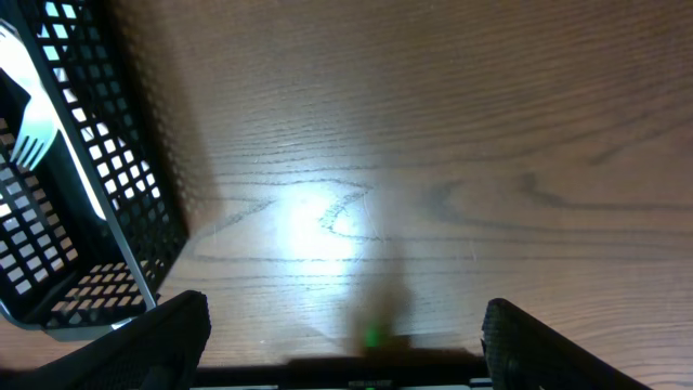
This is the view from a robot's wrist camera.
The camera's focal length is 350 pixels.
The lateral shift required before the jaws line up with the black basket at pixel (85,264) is 245 millimetres left.
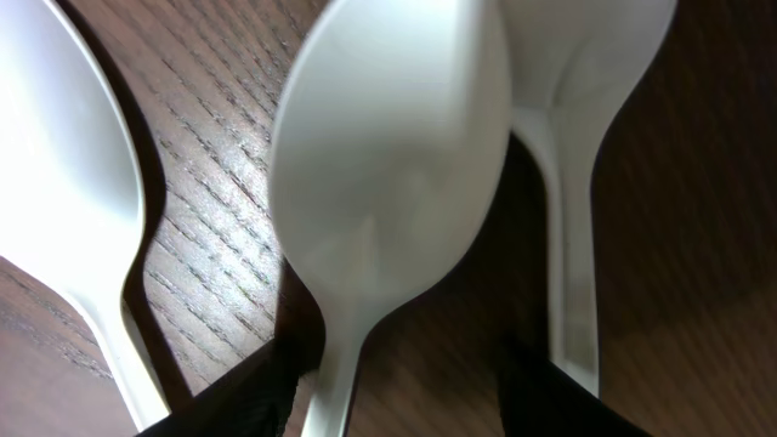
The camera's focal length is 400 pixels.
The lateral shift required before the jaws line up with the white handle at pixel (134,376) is 60 millimetres left.
